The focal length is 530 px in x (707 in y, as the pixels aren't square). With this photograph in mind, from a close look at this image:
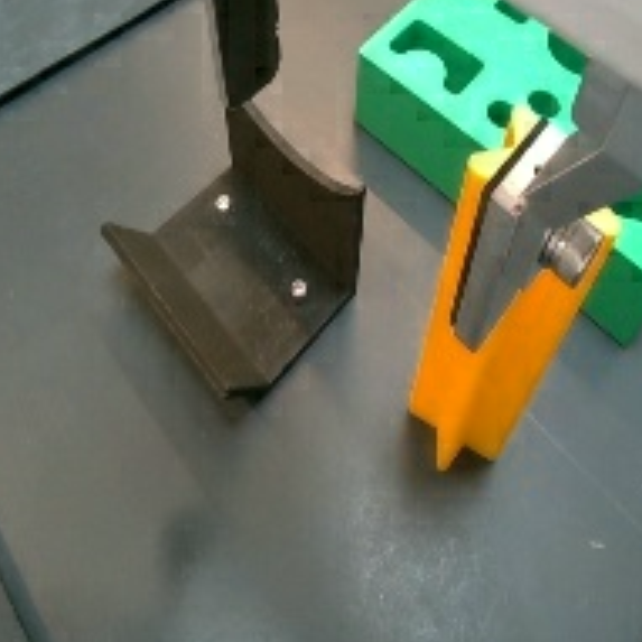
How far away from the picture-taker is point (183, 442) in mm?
298

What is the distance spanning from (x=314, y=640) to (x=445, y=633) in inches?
2.52

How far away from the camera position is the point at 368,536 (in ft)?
0.916

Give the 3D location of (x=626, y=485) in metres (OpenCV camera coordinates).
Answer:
(0.170, 0.068, 0.291)

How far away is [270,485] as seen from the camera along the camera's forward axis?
28.9cm

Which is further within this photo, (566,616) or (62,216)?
(62,216)

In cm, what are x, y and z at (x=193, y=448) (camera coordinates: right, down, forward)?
(-7.1, 5.3, 29.7)

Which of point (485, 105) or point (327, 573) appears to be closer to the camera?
point (327, 573)

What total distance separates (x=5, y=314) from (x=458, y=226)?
11.21 inches

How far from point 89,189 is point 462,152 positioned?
0.865 ft

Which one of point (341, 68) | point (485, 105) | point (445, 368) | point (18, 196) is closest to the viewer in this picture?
point (445, 368)

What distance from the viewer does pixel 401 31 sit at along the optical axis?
377mm

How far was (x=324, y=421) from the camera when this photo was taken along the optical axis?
305 millimetres

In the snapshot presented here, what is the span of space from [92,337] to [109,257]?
0.047 metres

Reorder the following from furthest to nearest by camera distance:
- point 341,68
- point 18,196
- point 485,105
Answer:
point 341,68
point 18,196
point 485,105

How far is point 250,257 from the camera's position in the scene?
0.343 metres

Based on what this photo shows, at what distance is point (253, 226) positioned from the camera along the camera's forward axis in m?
0.354

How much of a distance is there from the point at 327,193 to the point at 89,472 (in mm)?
176

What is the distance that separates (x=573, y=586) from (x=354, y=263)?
17.4cm

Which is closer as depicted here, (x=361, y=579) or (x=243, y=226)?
(x=361, y=579)

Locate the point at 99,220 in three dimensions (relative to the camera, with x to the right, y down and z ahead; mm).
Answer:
(-154, -53, 363)

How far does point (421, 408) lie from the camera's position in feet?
0.965

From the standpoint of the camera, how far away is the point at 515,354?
231mm
